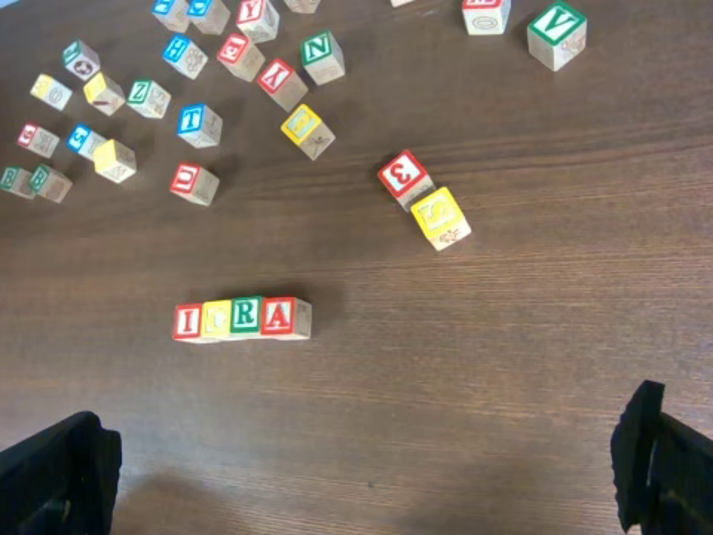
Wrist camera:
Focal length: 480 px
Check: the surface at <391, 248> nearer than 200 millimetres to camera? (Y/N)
N
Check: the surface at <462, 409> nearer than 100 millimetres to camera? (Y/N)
N
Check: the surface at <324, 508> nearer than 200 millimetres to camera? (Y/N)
N
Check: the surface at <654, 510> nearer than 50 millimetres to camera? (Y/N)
N
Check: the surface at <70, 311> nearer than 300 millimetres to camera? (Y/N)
N
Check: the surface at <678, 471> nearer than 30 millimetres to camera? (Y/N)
N
